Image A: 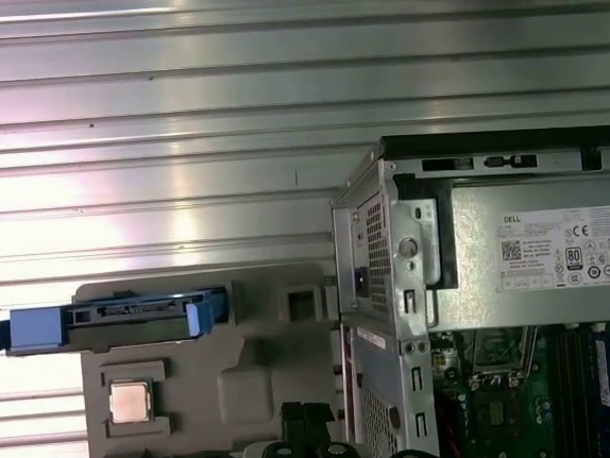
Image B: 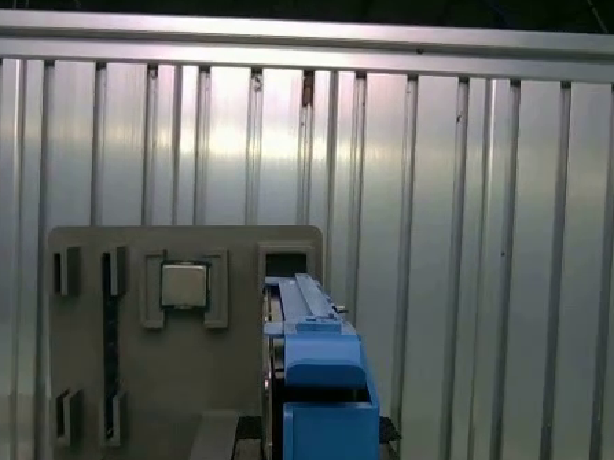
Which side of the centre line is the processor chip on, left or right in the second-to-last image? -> left
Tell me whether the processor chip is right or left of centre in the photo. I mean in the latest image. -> left
